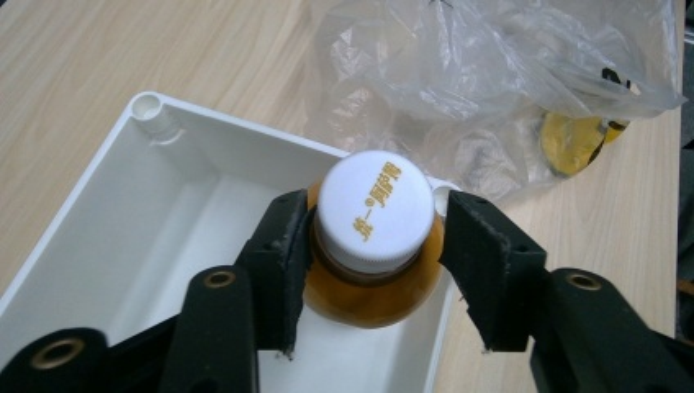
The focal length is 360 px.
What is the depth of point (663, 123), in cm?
29.3
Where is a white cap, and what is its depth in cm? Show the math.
Pixel: (374, 210)
Opposite edges: (374, 151), (374, 272)
Apparent size = 272 - 151 = 121 px
Physical size: about 3.0 cm
Depth = focal length * physical size / apparent size = 360 * 3.0 / 121 = 8.9 cm
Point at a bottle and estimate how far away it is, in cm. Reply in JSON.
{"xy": [377, 231], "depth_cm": 8.2}
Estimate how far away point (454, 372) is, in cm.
22.3
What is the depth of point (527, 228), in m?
0.257
